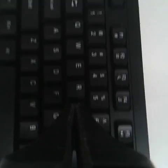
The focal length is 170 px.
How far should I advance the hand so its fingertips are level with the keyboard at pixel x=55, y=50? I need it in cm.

4.5 cm

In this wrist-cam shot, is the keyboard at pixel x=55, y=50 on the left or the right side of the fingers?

Left

